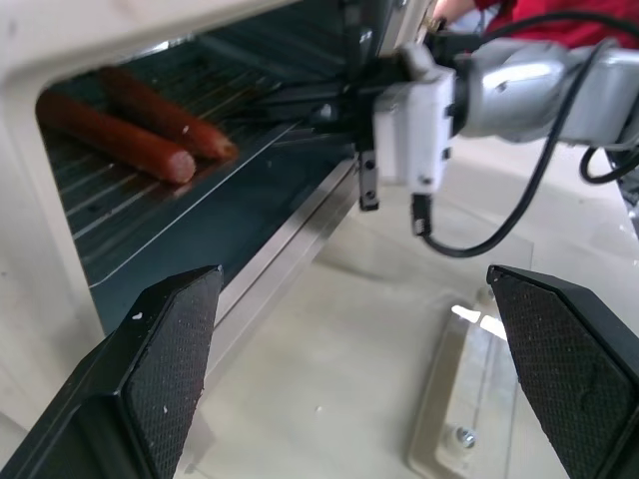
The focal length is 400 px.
The distance from the camera to the sausages at 129,125 is 198 mm.
Pixel 400,380 is farther from the camera than pixel 145,442 by 167 mm.
Pixel 605,279 sits 339 mm from the camera.
The direct distance between pixel 393,450 and pixel 605,279 works out to 263 mm.
Pixel 393,450 sits 202 mm from the camera.
The distance from the camera to pixel 202,181 is 199 mm.
Relative to the camera, pixel 193,173 sits at a depth of 196 mm.
Pixel 326,296 has a depth from the camera of 255 mm.
